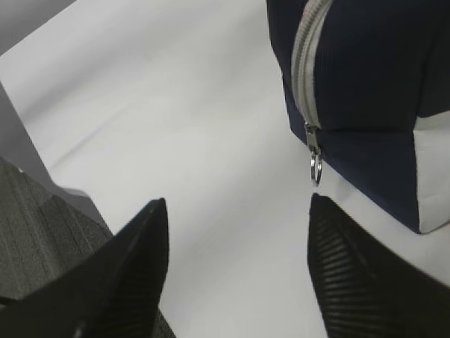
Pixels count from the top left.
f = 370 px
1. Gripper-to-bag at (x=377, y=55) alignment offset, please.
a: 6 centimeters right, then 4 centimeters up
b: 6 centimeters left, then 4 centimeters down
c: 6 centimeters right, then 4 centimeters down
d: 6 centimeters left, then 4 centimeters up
a
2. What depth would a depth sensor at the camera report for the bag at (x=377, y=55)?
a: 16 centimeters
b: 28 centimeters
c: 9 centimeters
a
